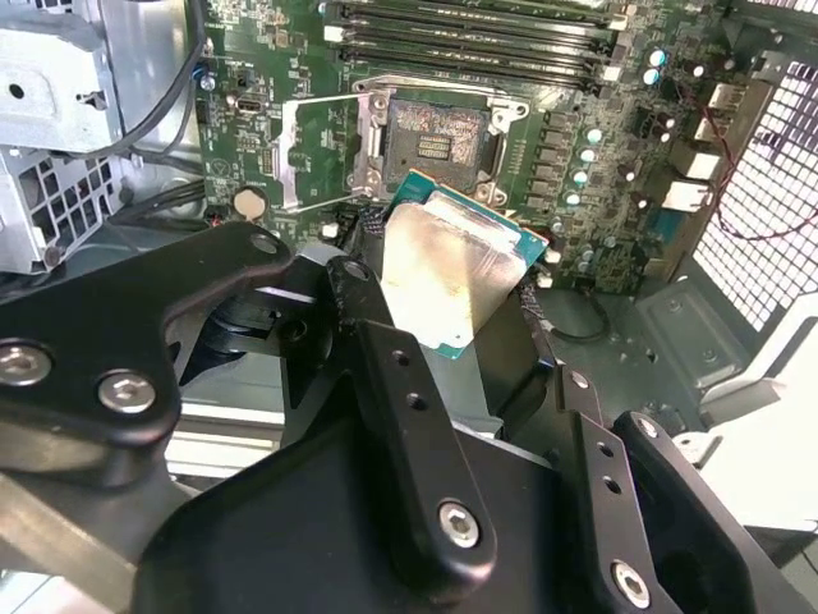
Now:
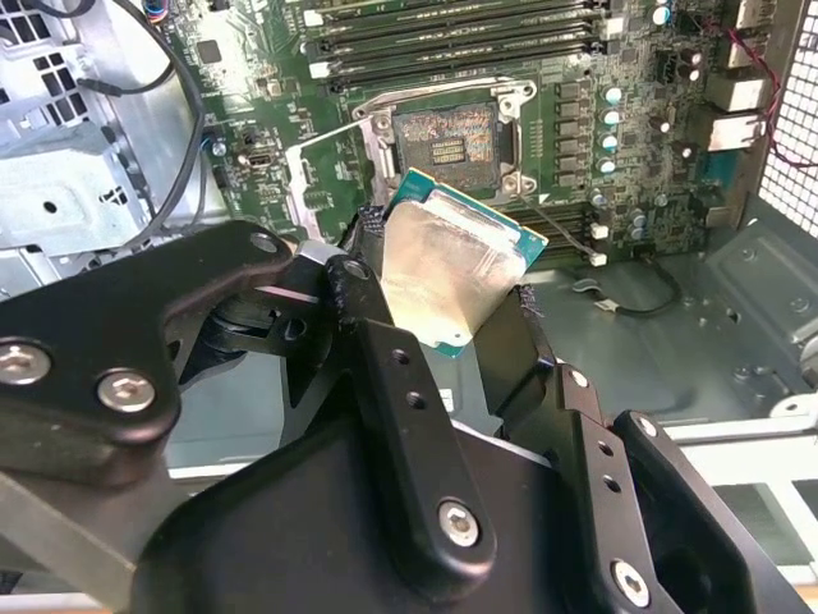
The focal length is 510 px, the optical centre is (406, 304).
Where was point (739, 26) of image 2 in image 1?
[711, 105]
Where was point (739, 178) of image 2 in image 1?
[680, 237]
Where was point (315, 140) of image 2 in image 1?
[309, 101]
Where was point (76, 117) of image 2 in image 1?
[58, 5]
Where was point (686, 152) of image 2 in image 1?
[642, 204]
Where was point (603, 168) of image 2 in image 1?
[569, 199]
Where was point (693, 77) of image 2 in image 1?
[663, 138]
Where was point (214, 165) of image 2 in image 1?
[198, 98]
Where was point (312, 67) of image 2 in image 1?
[327, 28]
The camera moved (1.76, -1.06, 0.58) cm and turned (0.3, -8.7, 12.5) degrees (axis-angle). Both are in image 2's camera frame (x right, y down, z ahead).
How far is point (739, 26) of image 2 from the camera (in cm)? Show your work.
Match in image 1: (711, 105)
Lens distortion: small
Corrected for the turn = (711, 105) rotated by (-0.3, 8.7, -12.5) degrees = (768, 11)
Shift in x = 768 − 739 = 29 px
Pixels from centre = 768 − 406 = 362 px
Depth = (focal length × move right − pixels from centre × move ahead) / shift = (510 × 1.76 − 362 × 0.58) / 29 = (897.6 − 209.96) / 29 = 687.64 / 29 = 23.7 cm
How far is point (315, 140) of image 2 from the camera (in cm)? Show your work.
Match in image 1: (309, 101)
Lens distortion: small
Corrected for the turn = (309, 101) rotated by (-0.3, 8.7, -12.5) degrees = (347, 126)
Shift in x = 347 − 315 = 32 px
Pixels from centre = 347 − 406 = -59 px
Depth = (focal length × move right − pixels from centre × move ahead) / shift = (510 × 1.76 − (-59) × 0.58) / 32 = (897.6 − (-34.22)) / 32 = 931.82 / 32 = 29.1 cm
